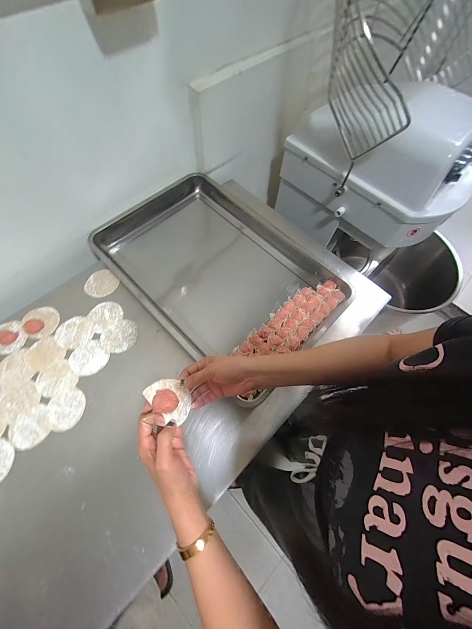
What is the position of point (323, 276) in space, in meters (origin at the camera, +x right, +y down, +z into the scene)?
(0.219, -0.096, 0.607)

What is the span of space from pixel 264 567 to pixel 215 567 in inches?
38.08

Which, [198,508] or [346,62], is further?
[346,62]

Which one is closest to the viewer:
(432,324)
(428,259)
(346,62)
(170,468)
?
(170,468)

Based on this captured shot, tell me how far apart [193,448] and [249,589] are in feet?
0.753

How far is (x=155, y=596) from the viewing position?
681 millimetres

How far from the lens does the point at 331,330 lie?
1.874 feet

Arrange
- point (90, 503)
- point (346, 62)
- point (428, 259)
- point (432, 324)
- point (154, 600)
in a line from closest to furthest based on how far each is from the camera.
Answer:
point (90, 503), point (346, 62), point (154, 600), point (428, 259), point (432, 324)

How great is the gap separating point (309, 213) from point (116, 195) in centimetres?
63.8

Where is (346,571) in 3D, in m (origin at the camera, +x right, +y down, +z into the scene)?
(0.079, 0.184, 0.173)

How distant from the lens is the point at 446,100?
0.614m

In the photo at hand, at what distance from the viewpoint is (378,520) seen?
17.3 centimetres

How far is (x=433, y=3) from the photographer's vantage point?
1.970 ft

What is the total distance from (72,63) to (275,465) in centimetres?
143.5

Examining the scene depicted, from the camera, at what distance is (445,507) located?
15.3cm

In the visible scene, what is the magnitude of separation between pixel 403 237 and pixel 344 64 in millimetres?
441

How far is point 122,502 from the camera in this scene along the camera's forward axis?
43.2 centimetres

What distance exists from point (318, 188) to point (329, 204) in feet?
0.212

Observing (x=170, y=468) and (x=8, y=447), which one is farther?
(x=8, y=447)

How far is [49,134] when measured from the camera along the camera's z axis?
52.8 cm

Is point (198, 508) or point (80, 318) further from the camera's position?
point (80, 318)

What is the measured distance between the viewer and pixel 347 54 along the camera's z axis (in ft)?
1.677

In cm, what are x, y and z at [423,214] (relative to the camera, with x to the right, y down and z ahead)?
(48.8, -26.0, 63.1)
